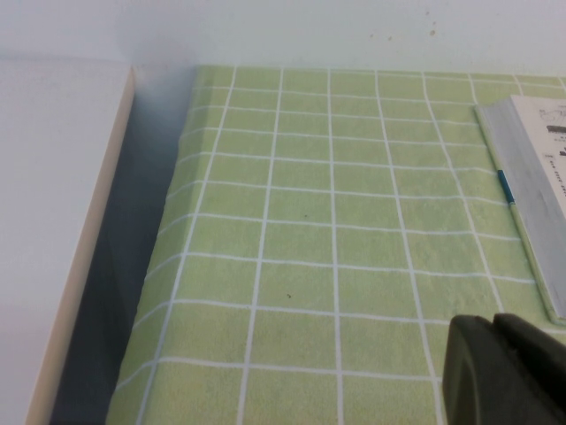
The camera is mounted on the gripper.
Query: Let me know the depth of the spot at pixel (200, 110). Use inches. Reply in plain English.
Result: 19.9 inches or so.
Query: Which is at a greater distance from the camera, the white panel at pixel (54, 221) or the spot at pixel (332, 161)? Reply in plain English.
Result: The spot at pixel (332, 161) is deeper.
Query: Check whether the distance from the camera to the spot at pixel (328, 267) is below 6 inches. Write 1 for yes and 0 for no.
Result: 0
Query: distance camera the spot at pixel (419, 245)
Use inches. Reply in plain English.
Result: Around 14.4 inches.
